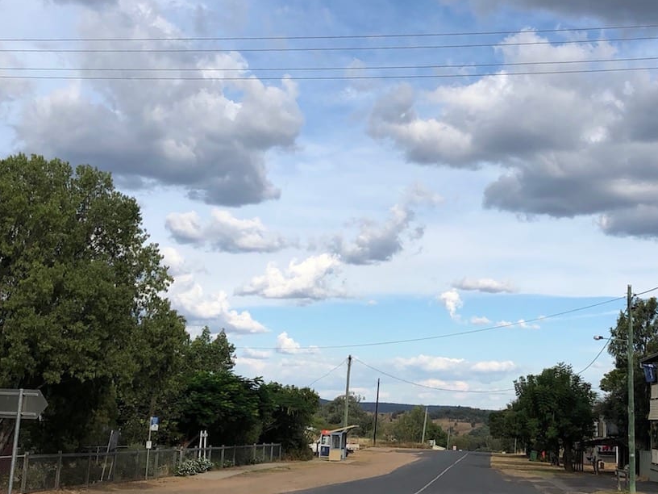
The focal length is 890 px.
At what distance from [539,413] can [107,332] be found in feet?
139

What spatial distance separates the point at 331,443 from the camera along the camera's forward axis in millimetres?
65875

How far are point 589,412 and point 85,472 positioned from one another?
40982mm

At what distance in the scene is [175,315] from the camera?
31590 mm

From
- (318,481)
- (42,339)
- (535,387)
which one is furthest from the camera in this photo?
(535,387)

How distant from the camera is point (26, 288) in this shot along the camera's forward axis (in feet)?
84.0

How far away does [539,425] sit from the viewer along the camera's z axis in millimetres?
62157

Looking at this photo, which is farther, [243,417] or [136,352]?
[243,417]

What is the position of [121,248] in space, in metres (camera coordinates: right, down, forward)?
(-6.88, 0.02, 30.60)

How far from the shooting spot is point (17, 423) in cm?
1591

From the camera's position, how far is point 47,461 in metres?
29.1

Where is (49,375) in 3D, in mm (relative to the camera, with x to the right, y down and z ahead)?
(-7783, 3589, 26037)

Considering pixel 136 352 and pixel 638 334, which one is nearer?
pixel 136 352

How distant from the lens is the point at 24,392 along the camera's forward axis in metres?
15.9

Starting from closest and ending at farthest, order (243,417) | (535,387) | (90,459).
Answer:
(90,459) → (243,417) → (535,387)

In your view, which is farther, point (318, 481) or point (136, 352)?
point (318, 481)

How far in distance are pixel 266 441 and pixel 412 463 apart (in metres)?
13.9

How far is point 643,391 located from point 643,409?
1.23m

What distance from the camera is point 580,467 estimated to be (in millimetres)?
63281

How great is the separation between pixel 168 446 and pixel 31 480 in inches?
775

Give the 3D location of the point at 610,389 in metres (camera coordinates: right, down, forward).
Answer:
(20.82, 10.57, 65.16)

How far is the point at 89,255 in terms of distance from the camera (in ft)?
96.3

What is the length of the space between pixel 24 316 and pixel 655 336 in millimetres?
52979
